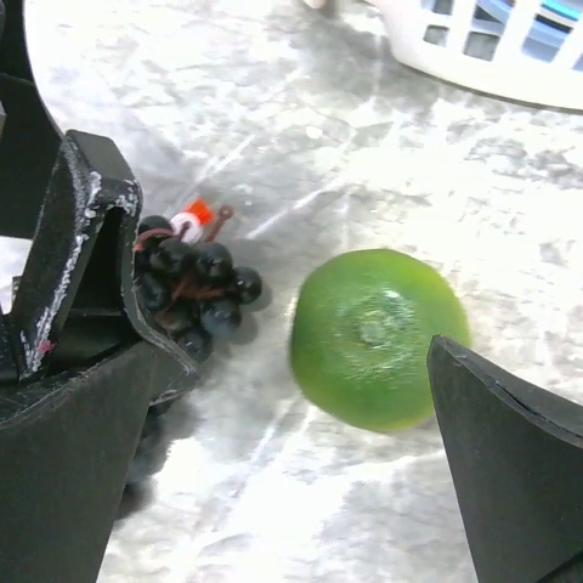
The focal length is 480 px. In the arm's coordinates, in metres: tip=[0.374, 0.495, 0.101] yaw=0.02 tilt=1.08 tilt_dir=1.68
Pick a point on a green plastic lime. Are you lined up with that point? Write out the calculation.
Green plastic lime: pixel (372, 309)
Going straight down, the gripper lands at: (310, 354)
Gap right in the image ≈ 0.024 m
Gap up in the image ≈ 0.016 m
Image right, in the arm's axes = (cos(yaw), sin(yaw)) = (cos(0.02), sin(0.02)) = (1.000, 0.020)
Image up, in the arm's axes = (-sin(yaw), cos(yaw)) = (-0.020, 1.000)
Move = gap right * image right + gap up * image up = 0.024 * (1.000, 0.020) + 0.016 * (-0.020, 1.000) = (0.024, 0.016) m
Target = tip + move = (0.374, 0.495) + (0.024, 0.016) = (0.398, 0.511) m
Distance to move = sqrt(0.024^2 + 0.016^2) = 0.029 m
Lined up (within 0.02 m)? 0.029 >= 0.02, so no
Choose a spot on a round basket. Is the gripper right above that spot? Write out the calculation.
Round basket: pixel (496, 47)
Going straight down, the gripper lands at: (310, 354)
Gap right in the image ≈ 0.077 m
Gap up in the image ≈ 0.122 m
Image right, in the arm's axes = (cos(yaw), sin(yaw)) = (cos(0.02), sin(0.02)) = (1.000, 0.020)
Image up, in the arm's axes = (-sin(yaw), cos(yaw)) = (-0.020, 1.000)
Move = gap right * image right + gap up * image up = 0.077 * (1.000, 0.020) + 0.122 * (-0.020, 1.000) = (0.075, 0.124) m
Target = tip + move = (0.374, 0.495) + (0.075, 0.124) = (0.449, 0.619) m
Distance to move = sqrt(0.075^2 + 0.124^2) = 0.145 m
Lined up (within 0.02 m)? 0.145 >= 0.02, so no
